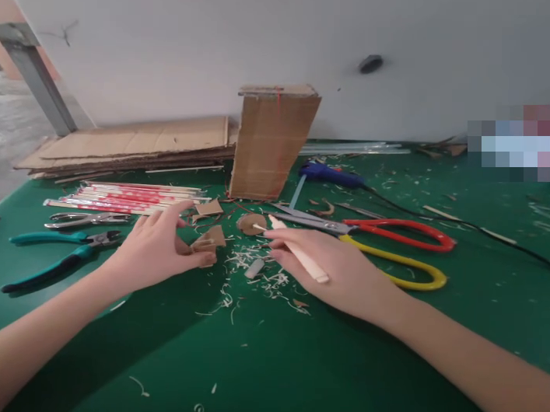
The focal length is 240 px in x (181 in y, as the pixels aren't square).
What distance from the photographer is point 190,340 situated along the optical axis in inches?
8.41

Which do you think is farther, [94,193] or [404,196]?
[404,196]

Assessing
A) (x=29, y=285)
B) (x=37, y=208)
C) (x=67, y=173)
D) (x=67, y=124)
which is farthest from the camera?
(x=67, y=124)

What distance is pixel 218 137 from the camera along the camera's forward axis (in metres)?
0.423

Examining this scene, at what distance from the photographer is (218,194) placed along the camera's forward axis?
0.424m

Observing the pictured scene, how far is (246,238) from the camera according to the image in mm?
348

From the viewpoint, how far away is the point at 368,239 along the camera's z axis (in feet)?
1.254

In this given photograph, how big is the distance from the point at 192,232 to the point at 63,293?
0.630ft

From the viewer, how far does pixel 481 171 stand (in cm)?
62.5

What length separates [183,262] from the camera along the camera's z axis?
0.793 ft

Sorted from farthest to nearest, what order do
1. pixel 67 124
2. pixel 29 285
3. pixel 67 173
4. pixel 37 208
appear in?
pixel 67 124, pixel 67 173, pixel 37 208, pixel 29 285

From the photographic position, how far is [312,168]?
0.503m

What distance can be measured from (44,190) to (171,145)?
0.264 metres

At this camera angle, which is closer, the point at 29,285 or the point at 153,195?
the point at 29,285

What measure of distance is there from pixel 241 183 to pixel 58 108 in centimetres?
44.9

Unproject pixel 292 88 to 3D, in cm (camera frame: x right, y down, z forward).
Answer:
(1.6, -18.3, 32.5)

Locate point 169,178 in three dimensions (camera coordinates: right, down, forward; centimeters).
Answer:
(-33.5, -12.1, 74.1)

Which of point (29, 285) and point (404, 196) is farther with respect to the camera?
point (404, 196)

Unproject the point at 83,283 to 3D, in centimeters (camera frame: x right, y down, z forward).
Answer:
(-16.4, 9.0, 17.1)

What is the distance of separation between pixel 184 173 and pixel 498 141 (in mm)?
719

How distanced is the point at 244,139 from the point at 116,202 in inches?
9.62

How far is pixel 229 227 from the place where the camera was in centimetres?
36.1

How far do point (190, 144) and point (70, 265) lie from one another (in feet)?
1.020
